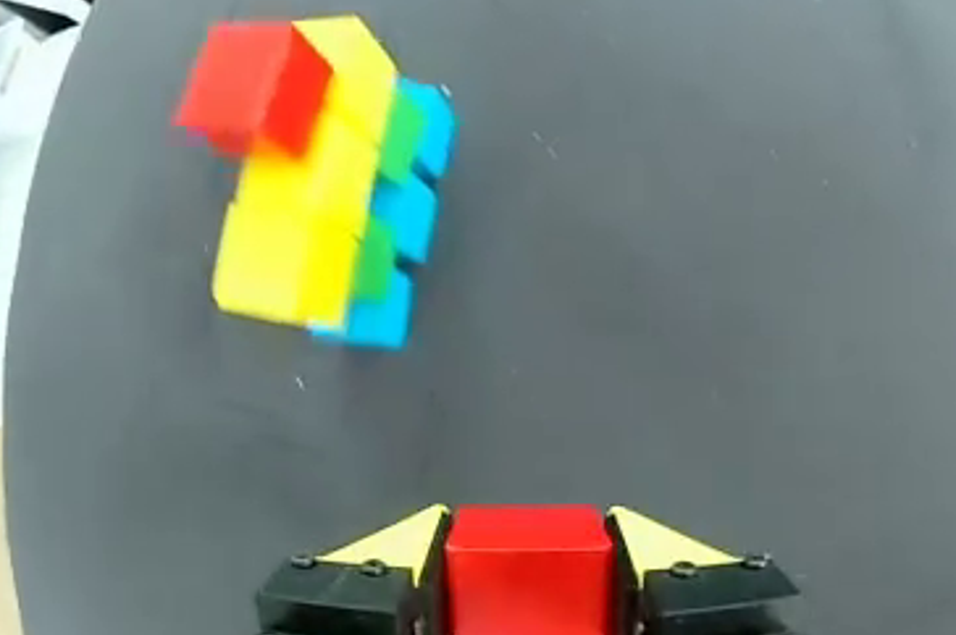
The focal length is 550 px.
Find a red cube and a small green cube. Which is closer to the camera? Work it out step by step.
Red cube: pixel (529, 568), depth ≈ 9.1 cm
Small green cube: pixel (376, 261), depth ≈ 18.8 cm
Depths: 9.1 < 18.8
Answer: red cube
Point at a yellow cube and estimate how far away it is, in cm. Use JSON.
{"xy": [363, 72], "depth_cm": 15.6}
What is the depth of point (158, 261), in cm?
25.3
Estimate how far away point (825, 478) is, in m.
0.20
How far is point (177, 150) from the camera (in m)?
0.26
